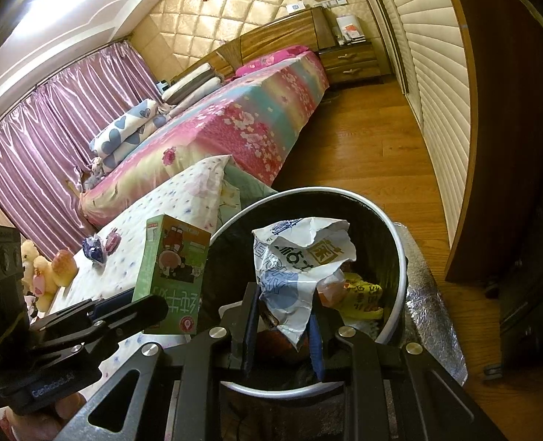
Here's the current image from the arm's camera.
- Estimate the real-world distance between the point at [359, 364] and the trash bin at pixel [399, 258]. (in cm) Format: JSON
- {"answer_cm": 10.6}
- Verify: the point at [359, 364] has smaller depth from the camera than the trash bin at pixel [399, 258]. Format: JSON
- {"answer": true}
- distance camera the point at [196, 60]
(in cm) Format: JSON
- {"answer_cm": 227.2}
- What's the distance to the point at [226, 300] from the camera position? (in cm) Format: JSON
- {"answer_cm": 22.9}
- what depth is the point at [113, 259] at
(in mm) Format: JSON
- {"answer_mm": 315}
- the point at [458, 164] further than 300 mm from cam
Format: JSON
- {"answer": true}
